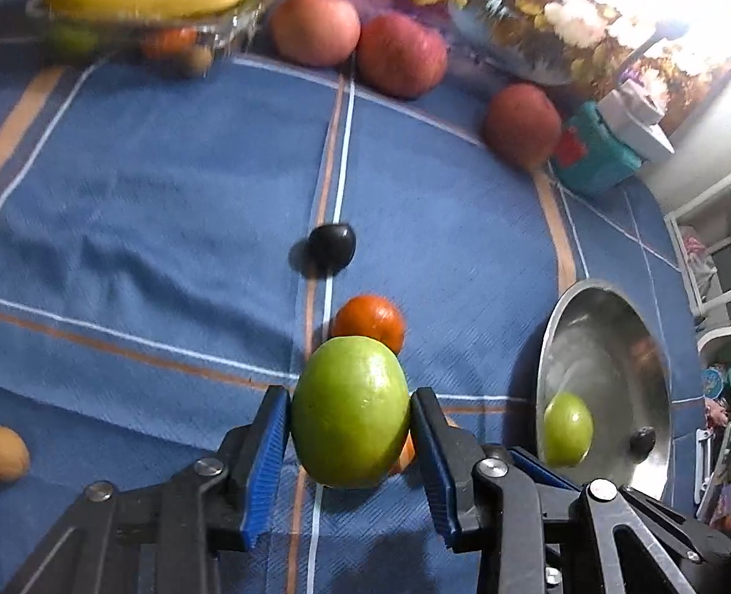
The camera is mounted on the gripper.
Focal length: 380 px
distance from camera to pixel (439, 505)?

Looks like 0.075 m.

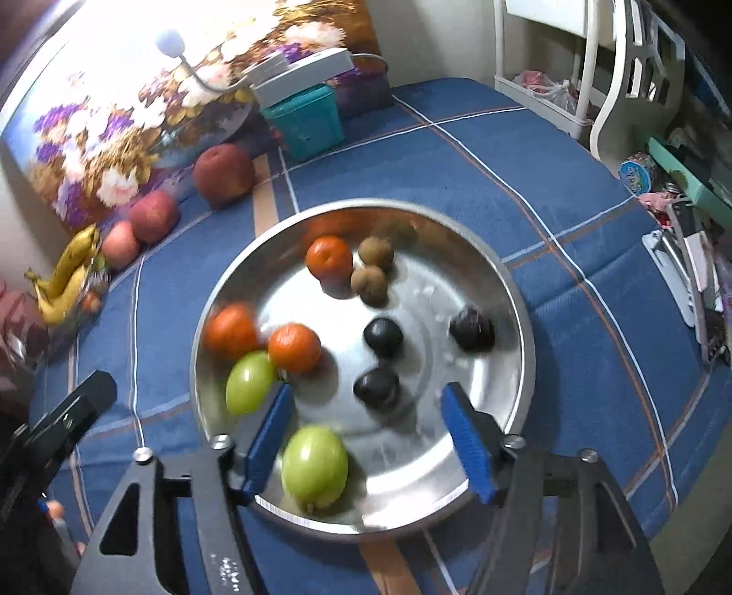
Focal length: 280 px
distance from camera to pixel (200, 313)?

Looks like 0.235 m.

